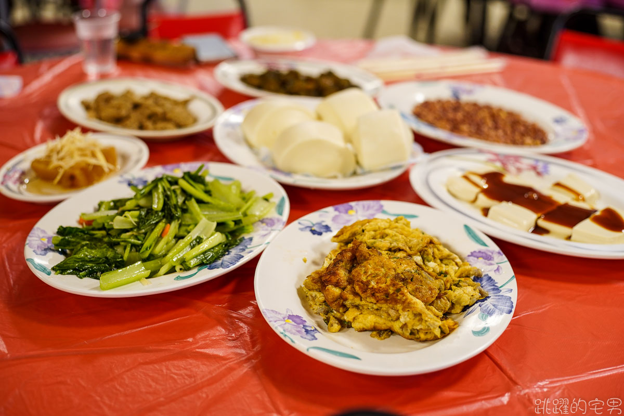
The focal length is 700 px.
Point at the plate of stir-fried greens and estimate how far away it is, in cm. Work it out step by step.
Position in the image: (157, 229)
Endpoints: (26, 259), (288, 202)
Size in the image = sqrt((288 - 26)^2 + (259 - 202)^2) = 268 px
Physical size: about 25.2 cm
Distance from the camera = focal length * physical size / size in the image = 700 * 25.2 / 268 = 65.8 cm
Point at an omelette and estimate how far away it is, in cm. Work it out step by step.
Position in the image: (391, 282)
Endpoints: (308, 276), (486, 293)
Size in the image = sqrt((486 - 308)^2 + (293 - 276)^2) = 179 px
Physical size: about 15.1 cm
Distance from the camera = focal length * physical size / size in the image = 700 * 15.1 / 179 = 59.1 cm
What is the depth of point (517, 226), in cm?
69.2
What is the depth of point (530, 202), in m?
0.726
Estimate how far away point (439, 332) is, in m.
0.549
